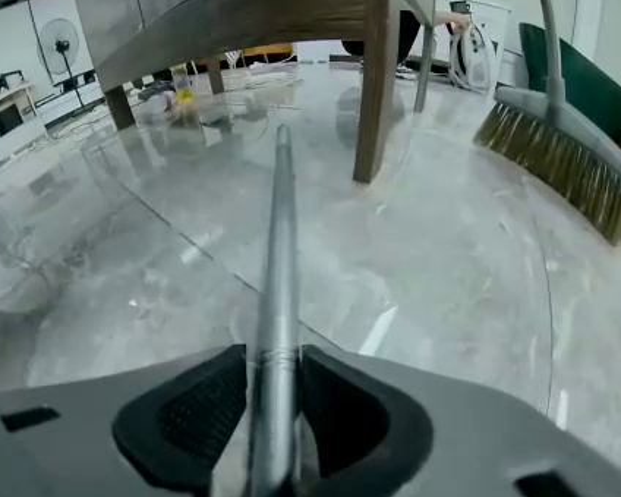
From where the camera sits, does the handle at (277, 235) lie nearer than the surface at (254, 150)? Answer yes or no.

yes

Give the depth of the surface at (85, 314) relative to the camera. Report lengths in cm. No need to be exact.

11cm

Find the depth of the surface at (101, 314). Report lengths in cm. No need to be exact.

11cm

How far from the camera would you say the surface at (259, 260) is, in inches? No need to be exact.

6in

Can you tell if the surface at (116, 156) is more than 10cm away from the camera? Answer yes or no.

yes

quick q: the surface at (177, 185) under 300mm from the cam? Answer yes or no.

yes

